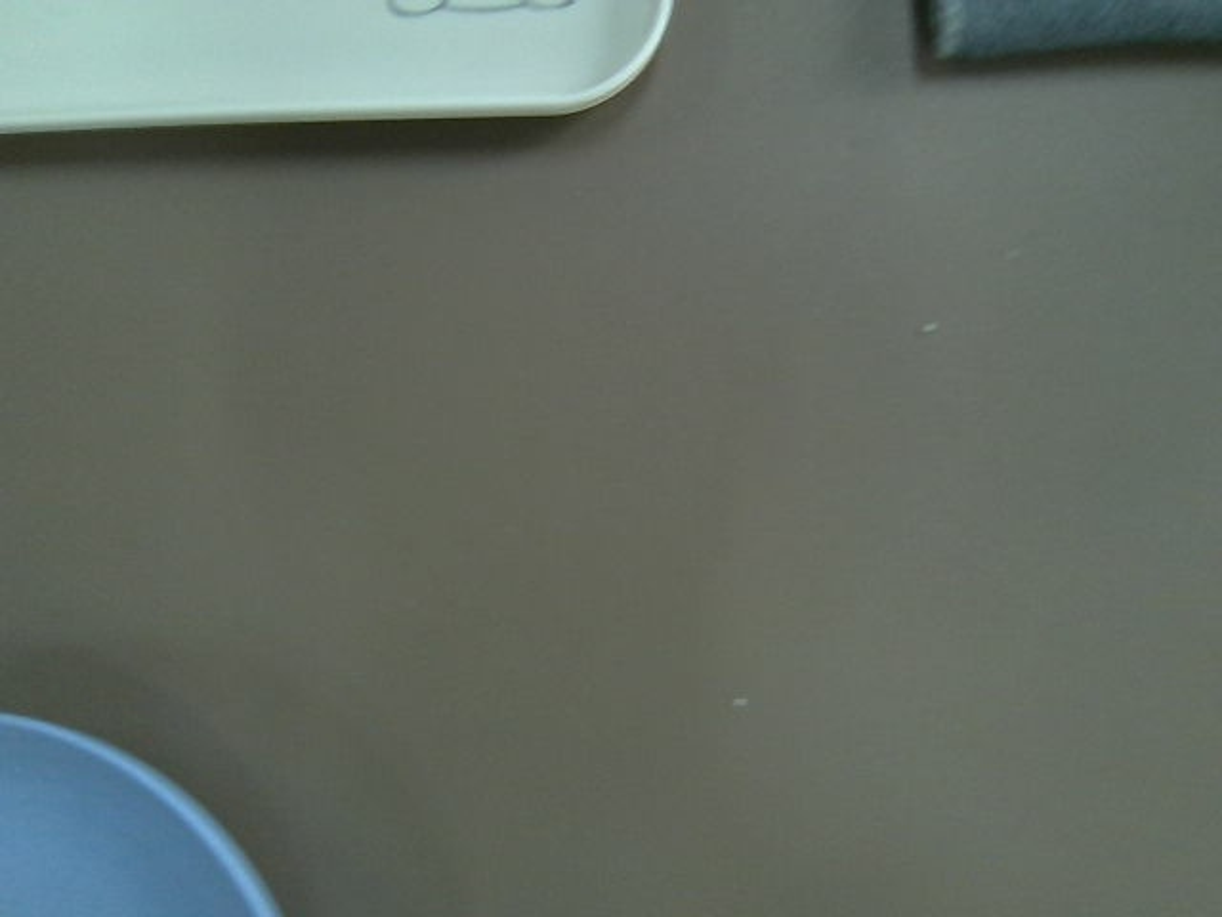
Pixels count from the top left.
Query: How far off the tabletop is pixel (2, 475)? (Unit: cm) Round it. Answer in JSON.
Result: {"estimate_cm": 0}
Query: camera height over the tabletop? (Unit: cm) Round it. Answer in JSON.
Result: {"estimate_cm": 26}
